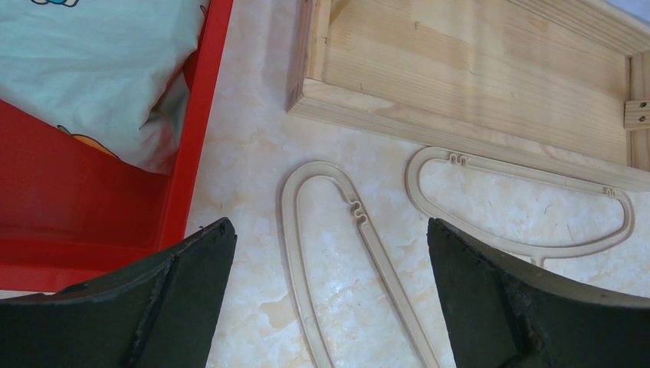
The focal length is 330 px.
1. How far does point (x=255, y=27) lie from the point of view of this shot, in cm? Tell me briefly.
About 31.3 cm from the camera.
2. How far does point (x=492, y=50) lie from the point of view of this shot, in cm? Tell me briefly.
About 42.2 cm from the camera.
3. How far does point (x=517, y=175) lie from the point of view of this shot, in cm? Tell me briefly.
About 42.6 cm from the camera.
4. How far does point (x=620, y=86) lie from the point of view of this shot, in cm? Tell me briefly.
About 52.2 cm from the camera.
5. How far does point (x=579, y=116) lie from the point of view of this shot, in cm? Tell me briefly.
About 47.8 cm from the camera.
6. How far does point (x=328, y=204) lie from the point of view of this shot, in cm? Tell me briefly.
About 32.6 cm from the camera.
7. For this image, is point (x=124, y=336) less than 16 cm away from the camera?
Yes
